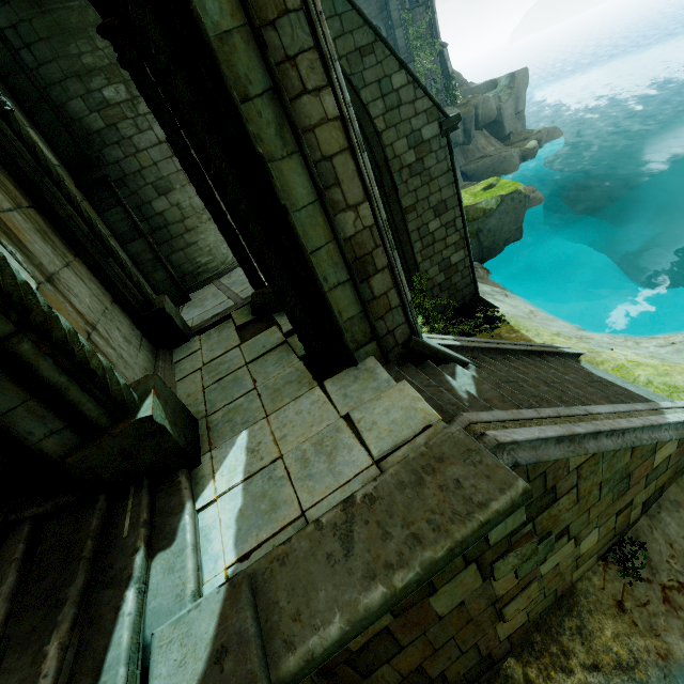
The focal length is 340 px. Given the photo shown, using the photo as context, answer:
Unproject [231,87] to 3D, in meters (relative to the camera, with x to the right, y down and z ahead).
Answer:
(-0.97, -2.23, 2.99)

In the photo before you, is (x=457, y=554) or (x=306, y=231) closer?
(x=457, y=554)

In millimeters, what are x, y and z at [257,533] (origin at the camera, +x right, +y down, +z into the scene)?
(-785, 1773, 3160)

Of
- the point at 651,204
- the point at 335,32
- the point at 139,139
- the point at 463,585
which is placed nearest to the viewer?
the point at 463,585

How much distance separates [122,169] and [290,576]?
1112 cm

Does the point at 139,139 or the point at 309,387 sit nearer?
the point at 309,387

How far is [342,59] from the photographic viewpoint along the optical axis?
22.2ft

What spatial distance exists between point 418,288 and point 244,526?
24.9 ft

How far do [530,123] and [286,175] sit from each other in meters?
82.8

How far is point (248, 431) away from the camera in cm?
435

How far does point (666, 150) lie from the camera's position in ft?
105

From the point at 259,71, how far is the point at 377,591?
14.2ft

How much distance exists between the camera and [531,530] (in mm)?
3869

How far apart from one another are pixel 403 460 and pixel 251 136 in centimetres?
332

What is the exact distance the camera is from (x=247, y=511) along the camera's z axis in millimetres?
3400

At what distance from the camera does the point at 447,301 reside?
33.5 ft

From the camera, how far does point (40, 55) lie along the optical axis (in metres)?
8.13

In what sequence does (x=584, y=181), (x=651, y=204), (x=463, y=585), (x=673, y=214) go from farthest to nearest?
(x=584, y=181), (x=651, y=204), (x=673, y=214), (x=463, y=585)

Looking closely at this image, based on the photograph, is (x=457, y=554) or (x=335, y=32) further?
(x=335, y=32)

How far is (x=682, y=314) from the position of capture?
1004 centimetres

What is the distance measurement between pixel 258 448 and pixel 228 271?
8747mm

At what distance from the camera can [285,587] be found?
8.70ft

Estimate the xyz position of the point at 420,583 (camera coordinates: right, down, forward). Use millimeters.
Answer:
(564, 1730, 2455)
